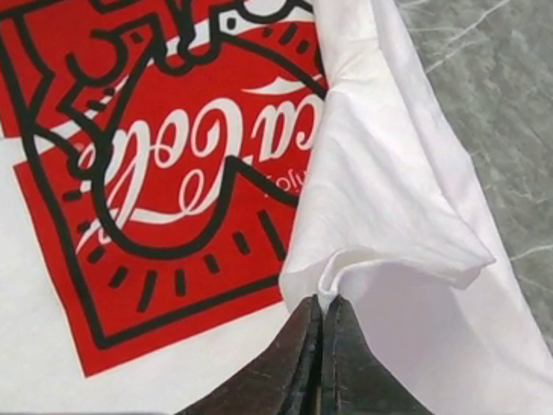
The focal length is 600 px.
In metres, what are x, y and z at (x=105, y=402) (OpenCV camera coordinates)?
(-0.094, 0.108, 0.336)

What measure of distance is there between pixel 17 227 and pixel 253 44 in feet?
0.612

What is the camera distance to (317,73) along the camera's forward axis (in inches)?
15.96

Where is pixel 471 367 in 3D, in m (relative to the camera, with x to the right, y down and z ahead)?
(0.116, 0.095, 0.340)

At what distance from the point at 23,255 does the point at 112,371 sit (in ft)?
0.282

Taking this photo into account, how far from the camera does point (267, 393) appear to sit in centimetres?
8.7

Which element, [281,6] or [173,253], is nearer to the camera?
[173,253]

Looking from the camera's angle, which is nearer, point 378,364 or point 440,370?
point 378,364

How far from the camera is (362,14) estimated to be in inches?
14.23

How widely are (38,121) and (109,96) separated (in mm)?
45

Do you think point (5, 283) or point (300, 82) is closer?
point (5, 283)

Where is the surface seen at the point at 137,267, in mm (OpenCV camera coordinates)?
(-80, 35, 357)

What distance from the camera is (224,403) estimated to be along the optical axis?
8.4cm

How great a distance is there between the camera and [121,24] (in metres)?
0.410

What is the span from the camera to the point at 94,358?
0.343 meters

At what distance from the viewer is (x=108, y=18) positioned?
1.351 ft

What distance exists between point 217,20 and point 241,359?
226 millimetres

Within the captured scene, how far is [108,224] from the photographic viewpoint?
1.193 feet

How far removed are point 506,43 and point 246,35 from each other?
186 mm

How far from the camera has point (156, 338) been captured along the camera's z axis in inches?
13.63

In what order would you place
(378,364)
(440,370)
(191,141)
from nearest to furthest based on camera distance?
(378,364) < (440,370) < (191,141)

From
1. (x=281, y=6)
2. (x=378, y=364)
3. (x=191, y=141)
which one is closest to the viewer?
(x=378, y=364)

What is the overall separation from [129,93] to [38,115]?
0.185 feet
